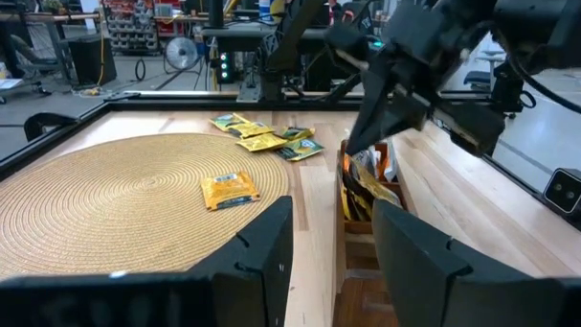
From the tips of the fingers, how far forward along the approach axis is the yellow paper sachet located at (228, 189)? A rough figure will do. Reply in plain English.
=> The gripper's remaining advance to be level with the yellow paper sachet located at (228, 189) is 25 cm.
Before grasping the yellow paper sachet located at (228, 189), should you move the gripper right?
=> nope
